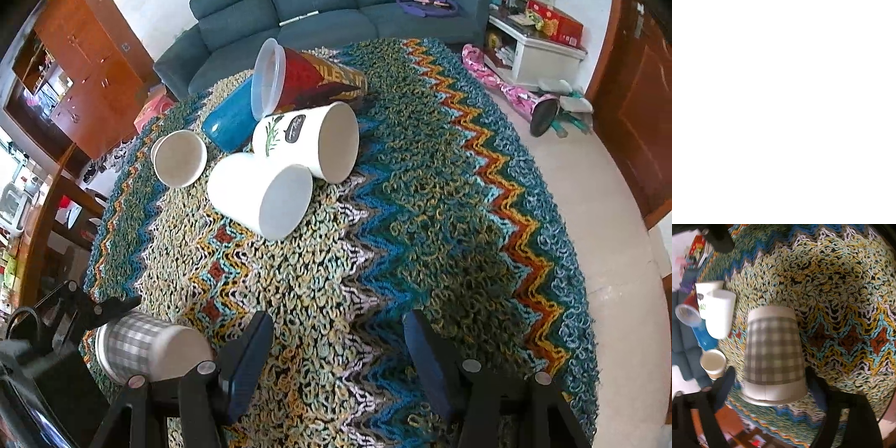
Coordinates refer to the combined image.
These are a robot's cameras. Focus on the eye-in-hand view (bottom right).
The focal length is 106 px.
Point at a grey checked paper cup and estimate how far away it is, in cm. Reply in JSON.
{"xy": [774, 354], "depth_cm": 7.9}
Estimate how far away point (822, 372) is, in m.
0.117
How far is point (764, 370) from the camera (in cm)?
7.6
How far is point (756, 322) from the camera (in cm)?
9.1
